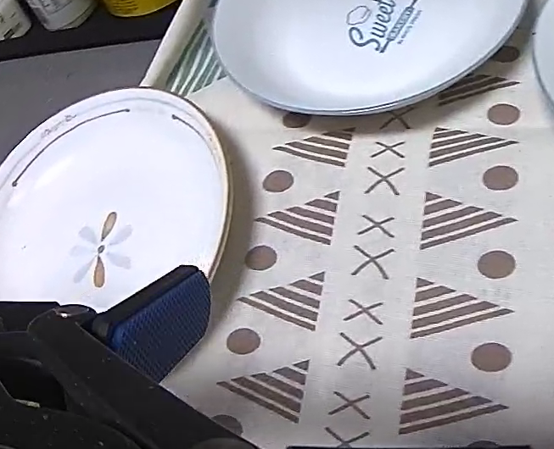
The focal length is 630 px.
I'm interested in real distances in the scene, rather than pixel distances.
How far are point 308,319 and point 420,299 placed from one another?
54 mm

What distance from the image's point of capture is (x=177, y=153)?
0.366 meters

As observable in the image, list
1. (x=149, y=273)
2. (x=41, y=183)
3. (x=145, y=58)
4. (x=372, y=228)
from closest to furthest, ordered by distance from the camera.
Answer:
(x=372, y=228) → (x=149, y=273) → (x=41, y=183) → (x=145, y=58)

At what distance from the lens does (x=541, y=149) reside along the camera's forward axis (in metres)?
0.296

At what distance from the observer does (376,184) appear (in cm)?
32.3

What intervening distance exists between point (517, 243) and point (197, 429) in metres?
0.247

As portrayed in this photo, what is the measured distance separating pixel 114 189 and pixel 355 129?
0.505 ft

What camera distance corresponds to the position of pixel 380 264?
30.3 centimetres

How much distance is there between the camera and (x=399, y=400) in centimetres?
27.0

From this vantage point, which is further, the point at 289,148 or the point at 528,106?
the point at 289,148

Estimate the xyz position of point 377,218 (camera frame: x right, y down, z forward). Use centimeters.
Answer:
(5.0, -0.3, 31.4)

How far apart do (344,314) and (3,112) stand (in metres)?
0.352

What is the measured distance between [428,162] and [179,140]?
0.477ft

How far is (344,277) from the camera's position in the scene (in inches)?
11.97

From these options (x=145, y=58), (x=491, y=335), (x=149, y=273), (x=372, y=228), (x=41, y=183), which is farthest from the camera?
(x=145, y=58)

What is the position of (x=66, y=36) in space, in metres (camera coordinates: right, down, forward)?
(-0.179, -0.146, 0.485)

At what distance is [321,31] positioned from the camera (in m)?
0.394

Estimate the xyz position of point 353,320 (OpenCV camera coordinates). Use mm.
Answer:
(35, 45, 293)

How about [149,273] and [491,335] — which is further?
[149,273]

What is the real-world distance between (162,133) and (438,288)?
0.621 ft

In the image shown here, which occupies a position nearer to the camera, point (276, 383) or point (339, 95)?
point (276, 383)

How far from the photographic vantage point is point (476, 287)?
281 mm

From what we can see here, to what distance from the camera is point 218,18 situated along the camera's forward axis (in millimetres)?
382
